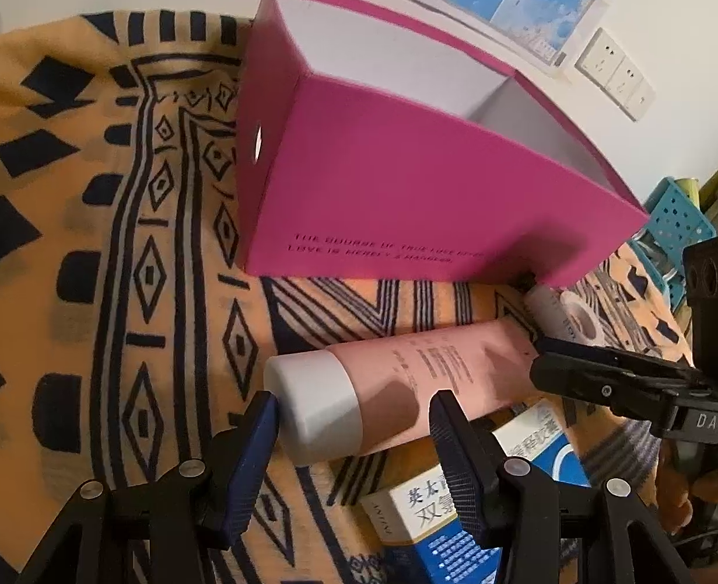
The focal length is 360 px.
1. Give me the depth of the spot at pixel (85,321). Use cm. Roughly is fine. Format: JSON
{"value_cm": 12}
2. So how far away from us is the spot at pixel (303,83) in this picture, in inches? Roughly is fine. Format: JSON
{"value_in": 4}
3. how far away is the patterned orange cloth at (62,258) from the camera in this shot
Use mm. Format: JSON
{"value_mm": 134}
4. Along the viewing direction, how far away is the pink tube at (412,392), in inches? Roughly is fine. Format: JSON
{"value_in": 5}
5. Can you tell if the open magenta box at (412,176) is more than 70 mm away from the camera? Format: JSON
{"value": true}
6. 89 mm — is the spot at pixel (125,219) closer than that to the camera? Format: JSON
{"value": false}
